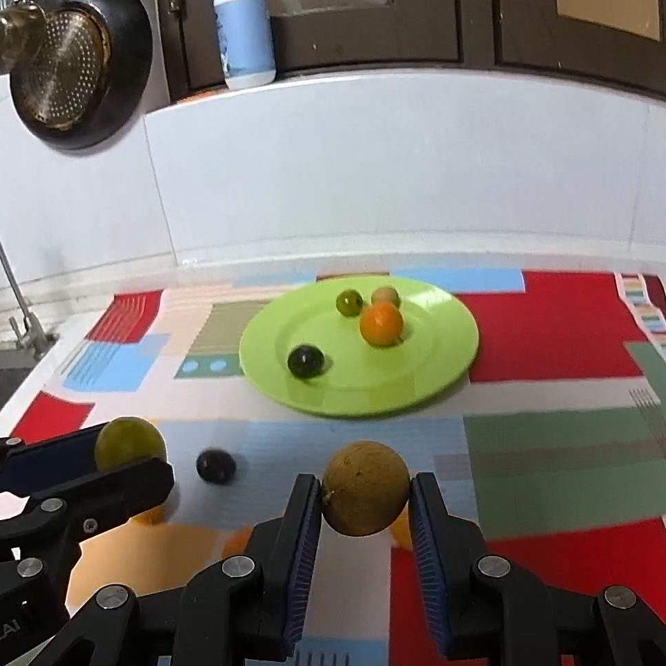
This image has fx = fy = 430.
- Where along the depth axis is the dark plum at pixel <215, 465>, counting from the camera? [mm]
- 272 millimetres
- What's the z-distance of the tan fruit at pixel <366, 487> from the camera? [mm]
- 109 millimetres
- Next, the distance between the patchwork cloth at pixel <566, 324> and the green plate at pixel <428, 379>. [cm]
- 18.4 centimetres
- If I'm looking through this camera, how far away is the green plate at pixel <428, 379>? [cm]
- 33.8 centimetres
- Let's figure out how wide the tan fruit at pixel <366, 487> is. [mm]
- 24 millimetres
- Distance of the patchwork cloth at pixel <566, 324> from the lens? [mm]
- 409 millimetres
